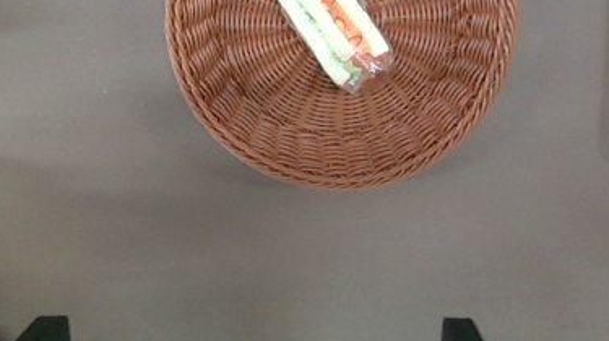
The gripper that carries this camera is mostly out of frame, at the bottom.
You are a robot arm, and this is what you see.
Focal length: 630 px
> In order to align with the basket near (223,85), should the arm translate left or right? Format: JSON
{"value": "left"}
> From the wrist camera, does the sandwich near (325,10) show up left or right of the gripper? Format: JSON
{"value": "right"}
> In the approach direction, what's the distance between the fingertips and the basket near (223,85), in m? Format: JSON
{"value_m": 0.416}
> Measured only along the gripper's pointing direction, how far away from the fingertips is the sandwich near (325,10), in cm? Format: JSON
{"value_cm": 33.7}
